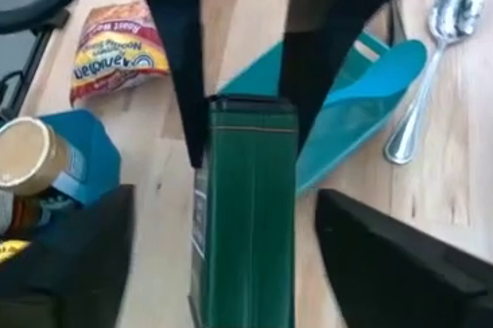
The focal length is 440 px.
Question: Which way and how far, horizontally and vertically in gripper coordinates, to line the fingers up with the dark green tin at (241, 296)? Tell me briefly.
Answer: You'd move 0.7 cm right and 4.1 cm down.

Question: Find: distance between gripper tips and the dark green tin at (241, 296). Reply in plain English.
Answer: Straight-line range from the fingertips to the dark green tin at (241, 296): 4.4 cm.

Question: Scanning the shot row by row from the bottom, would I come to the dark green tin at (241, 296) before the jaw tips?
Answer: Yes.

